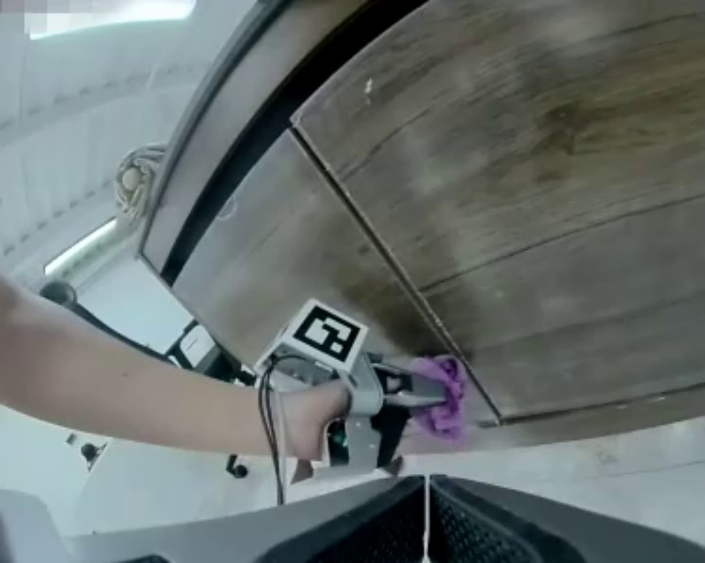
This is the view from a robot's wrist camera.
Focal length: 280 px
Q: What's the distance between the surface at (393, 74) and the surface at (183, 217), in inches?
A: Approximately 12.2 in
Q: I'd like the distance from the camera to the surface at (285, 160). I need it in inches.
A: Approximately 10.9 in
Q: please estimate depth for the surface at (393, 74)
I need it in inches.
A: Approximately 7.8 in
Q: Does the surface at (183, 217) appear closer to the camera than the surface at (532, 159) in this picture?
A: No
